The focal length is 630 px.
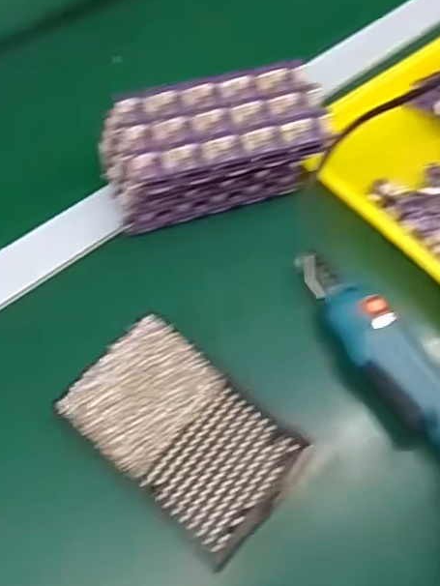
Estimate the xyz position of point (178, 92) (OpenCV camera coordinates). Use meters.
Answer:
(-0.031, -0.147, 0.450)

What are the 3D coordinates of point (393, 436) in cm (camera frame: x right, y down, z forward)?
(11.4, 9.4, 42.0)

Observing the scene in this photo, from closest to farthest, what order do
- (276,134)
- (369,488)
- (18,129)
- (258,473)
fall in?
(258,473), (276,134), (369,488), (18,129)

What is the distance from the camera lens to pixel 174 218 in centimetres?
47.7

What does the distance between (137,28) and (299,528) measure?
0.858 m

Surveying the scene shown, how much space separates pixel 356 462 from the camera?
52.0 cm

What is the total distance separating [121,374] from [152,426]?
0.125 feet

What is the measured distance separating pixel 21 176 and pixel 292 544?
0.750 metres

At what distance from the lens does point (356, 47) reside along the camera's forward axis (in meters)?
0.686

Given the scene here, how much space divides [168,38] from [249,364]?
0.727 meters

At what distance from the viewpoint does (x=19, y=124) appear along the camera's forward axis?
1.004m

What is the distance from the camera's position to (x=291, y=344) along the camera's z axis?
550 mm

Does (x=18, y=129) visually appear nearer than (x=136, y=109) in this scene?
No

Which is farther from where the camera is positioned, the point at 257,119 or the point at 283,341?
the point at 283,341

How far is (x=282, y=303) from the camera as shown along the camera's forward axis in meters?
0.545

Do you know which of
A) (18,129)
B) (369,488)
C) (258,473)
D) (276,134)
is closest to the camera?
(258,473)

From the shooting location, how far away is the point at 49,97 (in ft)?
3.349

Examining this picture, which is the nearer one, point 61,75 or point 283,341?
point 283,341

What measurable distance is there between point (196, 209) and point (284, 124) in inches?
3.67

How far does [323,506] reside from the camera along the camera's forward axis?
519 mm

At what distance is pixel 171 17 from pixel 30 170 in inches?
14.10

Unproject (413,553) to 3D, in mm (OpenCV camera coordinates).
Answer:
(145, 194, 486)

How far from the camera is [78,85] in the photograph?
1.041m
